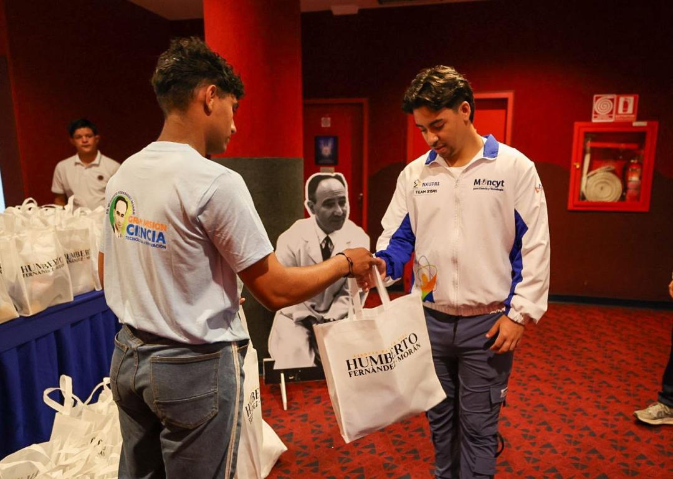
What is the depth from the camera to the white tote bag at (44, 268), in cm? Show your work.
Edges: (38, 230), (38, 313)
Physical size across the line of sight ≈ 35.4 cm
Size in the image = 313 − 230 = 83 px
Focal length ≈ 460 px
Depth = focal length × physical size ÷ size in the image = 460 × 35.4 ÷ 83 = 196.2 cm
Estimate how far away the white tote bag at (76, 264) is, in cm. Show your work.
Edges: (71, 225), (89, 292)
Physical size across the line of sight ≈ 33.5 cm
Size in the image = √((89 − 71)² + (292 − 225)²) = 69 px
Depth = focal length × physical size ÷ size in the image = 460 × 33.5 ÷ 69 = 223.3 cm
